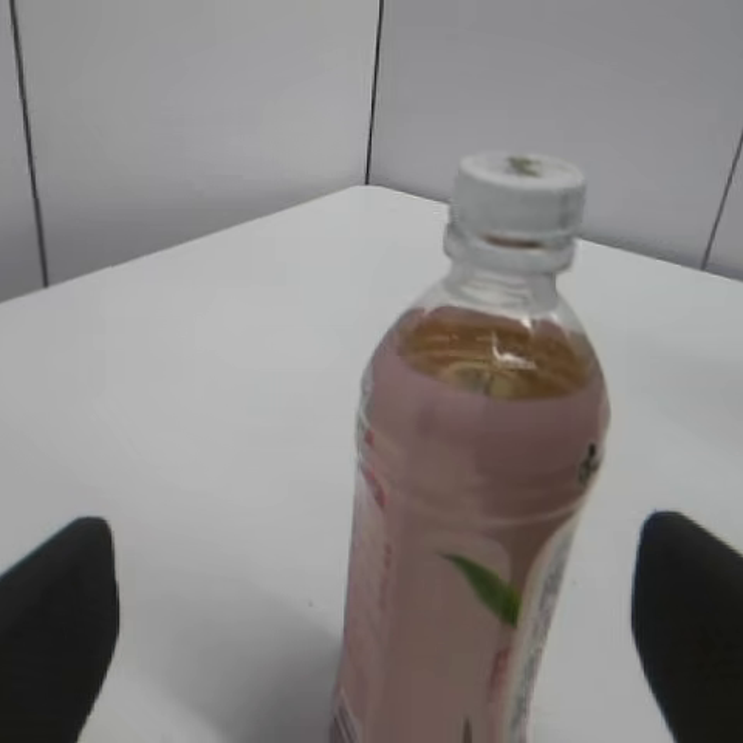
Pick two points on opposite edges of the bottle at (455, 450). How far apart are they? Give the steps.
Physical size ≈ 6.2 cm
Edge pixels: (356, 443), (601, 462)
Size in pixels = √((601 − 356)² + (462 − 443)²) = 246 px
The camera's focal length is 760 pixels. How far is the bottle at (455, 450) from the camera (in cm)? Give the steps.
Depth = focal length × physical size / size in pixels = 760 × 6.2 / 246 = 19.2 cm
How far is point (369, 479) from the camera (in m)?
0.20
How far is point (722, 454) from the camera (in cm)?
45.3
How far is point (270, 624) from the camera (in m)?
0.32
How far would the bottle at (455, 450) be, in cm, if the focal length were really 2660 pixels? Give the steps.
Depth = focal length × physical size / size in pixels = 2660 × 6.2 / 246 = 67.0 cm
